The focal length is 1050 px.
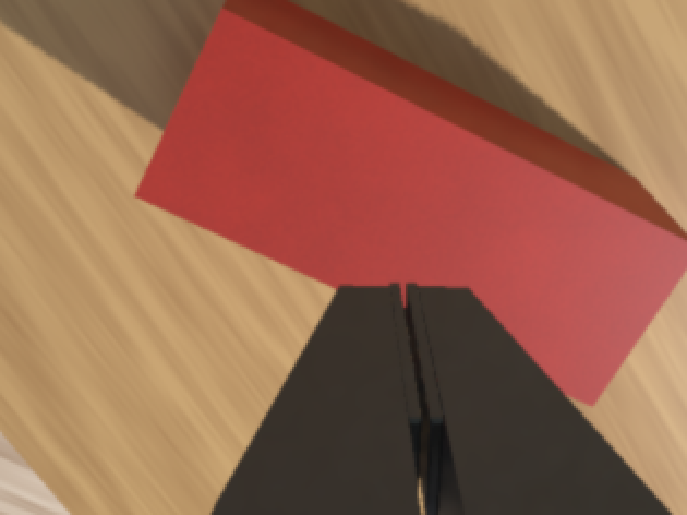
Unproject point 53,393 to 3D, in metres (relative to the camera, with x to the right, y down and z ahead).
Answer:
(-0.068, 0.032, 0.245)

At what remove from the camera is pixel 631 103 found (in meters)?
0.222

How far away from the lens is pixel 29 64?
21.5cm

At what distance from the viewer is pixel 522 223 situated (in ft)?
0.616

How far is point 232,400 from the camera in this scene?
24.7cm

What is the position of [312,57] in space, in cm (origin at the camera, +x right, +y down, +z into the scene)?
(-0.5, -3.4, 17.5)

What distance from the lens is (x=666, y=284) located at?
193mm

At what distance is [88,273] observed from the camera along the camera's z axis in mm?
234

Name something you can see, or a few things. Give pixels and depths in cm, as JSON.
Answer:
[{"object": "block", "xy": [411, 188], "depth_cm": 18.4}]

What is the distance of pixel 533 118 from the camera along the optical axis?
0.223 meters

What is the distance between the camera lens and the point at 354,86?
17.7cm
